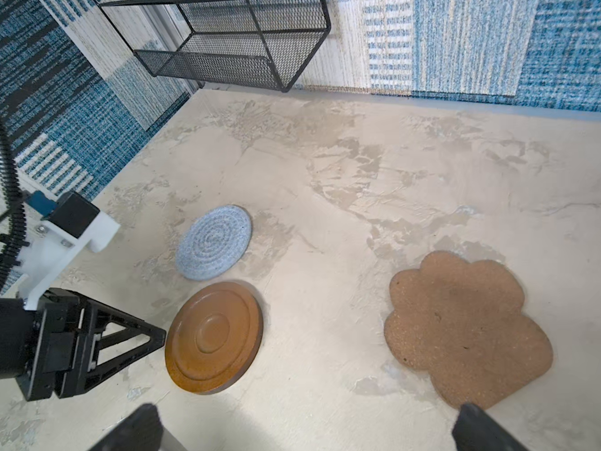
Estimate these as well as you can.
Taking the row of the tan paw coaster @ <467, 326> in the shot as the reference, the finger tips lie below it.
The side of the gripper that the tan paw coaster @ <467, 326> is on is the right.
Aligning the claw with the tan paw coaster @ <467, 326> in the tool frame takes 13.2 cm right and 7.5 cm down.
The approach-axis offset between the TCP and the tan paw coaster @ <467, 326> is 13.3 cm.
